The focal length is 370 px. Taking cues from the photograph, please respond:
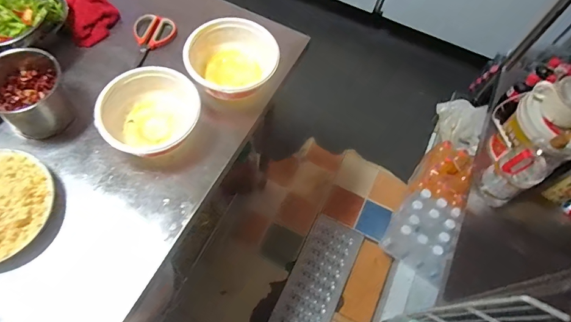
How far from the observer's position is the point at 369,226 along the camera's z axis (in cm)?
150.1

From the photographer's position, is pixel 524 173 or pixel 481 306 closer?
pixel 481 306

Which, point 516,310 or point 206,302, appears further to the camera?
point 206,302

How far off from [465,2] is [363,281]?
122.9 cm

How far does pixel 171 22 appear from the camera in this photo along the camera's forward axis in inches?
32.33

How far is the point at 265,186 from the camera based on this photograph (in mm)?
1488

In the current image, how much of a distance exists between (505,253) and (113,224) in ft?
3.742

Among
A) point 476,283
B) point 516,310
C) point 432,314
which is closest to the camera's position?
point 516,310

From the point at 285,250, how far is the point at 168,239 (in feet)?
2.862

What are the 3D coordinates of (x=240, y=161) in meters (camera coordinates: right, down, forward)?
(-0.150, 0.003, 1.223)

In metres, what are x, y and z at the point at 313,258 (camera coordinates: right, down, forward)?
(0.103, 0.373, 1.436)

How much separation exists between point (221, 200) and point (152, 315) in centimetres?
42.3

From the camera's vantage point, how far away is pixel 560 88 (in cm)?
113.5

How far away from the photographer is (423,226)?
1.253m

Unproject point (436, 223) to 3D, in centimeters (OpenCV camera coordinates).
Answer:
(48.5, 20.5, 124.3)

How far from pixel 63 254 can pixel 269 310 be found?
89.5cm

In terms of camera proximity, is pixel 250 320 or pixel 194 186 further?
pixel 250 320

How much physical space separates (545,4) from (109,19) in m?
1.573

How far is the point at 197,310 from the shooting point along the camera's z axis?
129.0cm

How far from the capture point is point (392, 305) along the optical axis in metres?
1.311

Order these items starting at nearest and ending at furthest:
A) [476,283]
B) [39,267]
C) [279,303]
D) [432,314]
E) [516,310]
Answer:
[39,267], [516,310], [432,314], [476,283], [279,303]

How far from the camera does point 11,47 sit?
2.100ft

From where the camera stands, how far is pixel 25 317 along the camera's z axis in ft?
1.752
